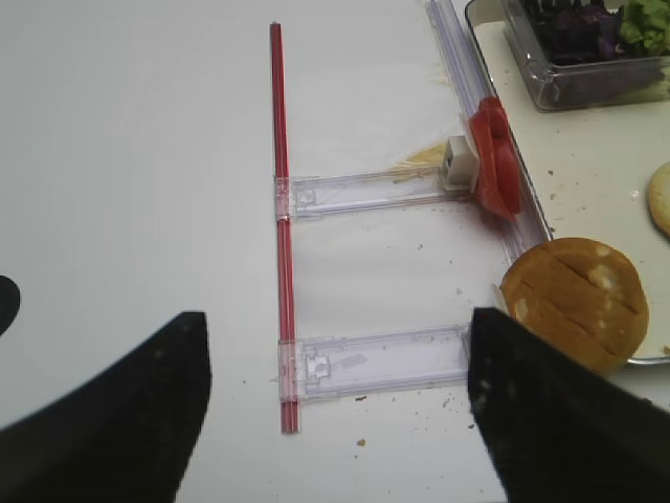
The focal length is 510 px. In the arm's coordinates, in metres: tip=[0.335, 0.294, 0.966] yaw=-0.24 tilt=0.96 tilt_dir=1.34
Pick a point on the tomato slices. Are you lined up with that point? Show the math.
Tomato slices: at (492, 157)
Going straight down, the gripper lands at: (343, 478)
Offset right in the picture ~ 0.104 m
Offset up in the picture ~ 0.187 m
Picture right, in the arm's axes = (cos(yaw), sin(yaw)) = (cos(-0.24), sin(-0.24)) = (0.971, -0.238)
Picture up, in the arm's axes = (-sin(yaw), cos(yaw)) = (0.238, 0.971)
Move = offset right * picture right + offset up * picture up = 0.104 * (0.971, -0.238) + 0.187 * (0.238, 0.971) = (0.145, 0.157) m
New position = tip + move = (0.335, 0.294) + (0.145, 0.157) = (0.480, 0.451) m
Length of the move = sqrt(0.145**2 + 0.157**2) = 0.214 m
Lined up (within 0.02 m)? 0.214 >= 0.02, so no
